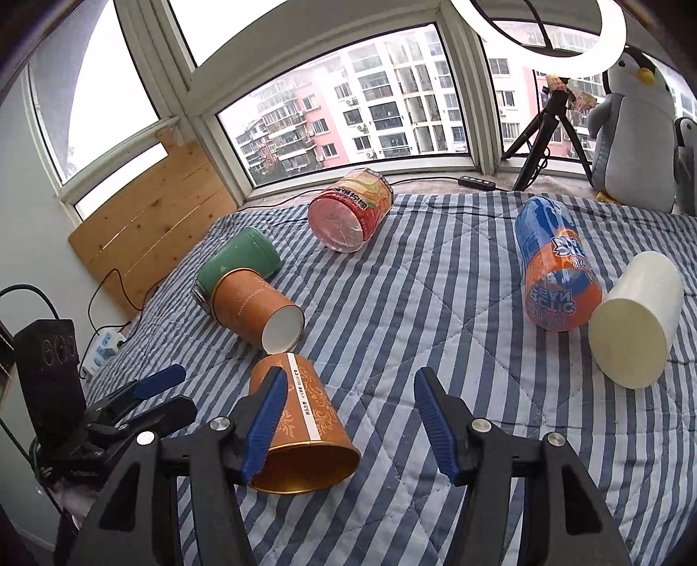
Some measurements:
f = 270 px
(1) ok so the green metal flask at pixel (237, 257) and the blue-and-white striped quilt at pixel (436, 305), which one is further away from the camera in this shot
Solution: The green metal flask is the more distant one.
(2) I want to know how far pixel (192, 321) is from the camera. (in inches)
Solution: It's about 14.1 in away.
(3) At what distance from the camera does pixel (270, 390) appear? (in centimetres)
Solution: Depth: 9.7 cm.
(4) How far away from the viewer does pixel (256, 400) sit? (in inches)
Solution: Depth: 3.5 in.
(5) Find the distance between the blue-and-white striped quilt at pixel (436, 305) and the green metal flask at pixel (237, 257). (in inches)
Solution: It comes to 9.5 in.
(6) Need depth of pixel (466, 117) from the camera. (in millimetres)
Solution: It's about 366 mm away.
